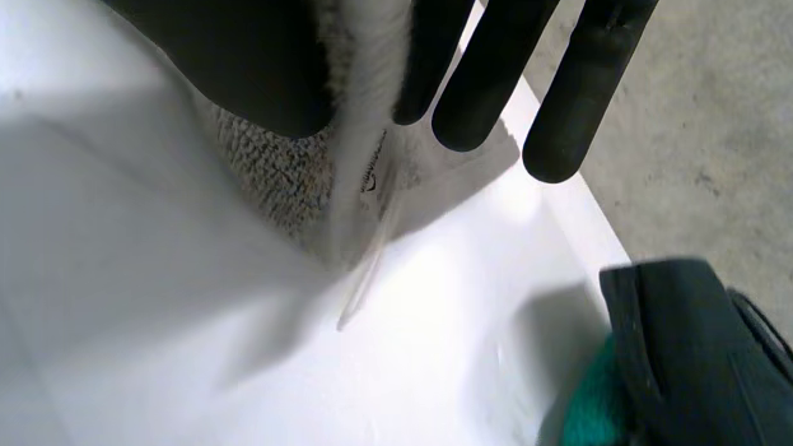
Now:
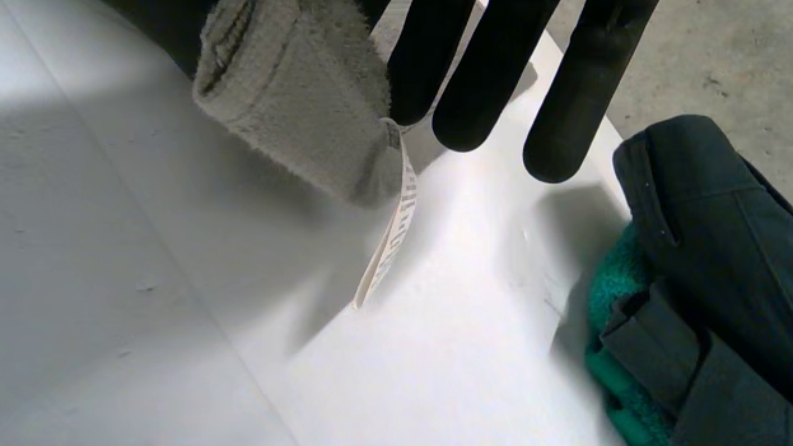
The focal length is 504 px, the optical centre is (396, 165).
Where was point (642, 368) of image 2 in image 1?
out of view
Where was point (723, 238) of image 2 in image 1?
[714, 404]
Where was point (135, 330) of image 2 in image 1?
out of view
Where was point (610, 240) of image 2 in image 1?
[590, 350]
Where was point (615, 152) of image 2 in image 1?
[602, 272]
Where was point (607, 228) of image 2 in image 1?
[588, 336]
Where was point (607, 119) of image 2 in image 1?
[596, 202]
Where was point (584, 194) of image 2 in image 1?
[566, 298]
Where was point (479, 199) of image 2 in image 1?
[452, 316]
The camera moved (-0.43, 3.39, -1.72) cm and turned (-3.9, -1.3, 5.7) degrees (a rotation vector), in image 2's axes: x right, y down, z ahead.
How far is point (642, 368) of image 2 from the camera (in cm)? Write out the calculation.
Match in image 1: out of view, so can't triangulate
Depth by eye ≈ 20.5 cm
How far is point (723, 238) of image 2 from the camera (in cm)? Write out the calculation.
Match in image 1: (714, 404)
Lens distortion: small
Without the rotation = (714, 404) rotated by (3.9, 1.3, -5.7) degrees = (742, 334)
Shift in y = 334 - 238 = 96 px
Pixels from centre = 334 - 165 = 169 px
Depth = (focal length · move down - pixels from centre · move ahead) / shift = (504 · 3.39 - 169 · (-1.72)) / 96 = (1708.56 - (-290.68)) / 96 = 1999.24 / 96 = 20.8 cm
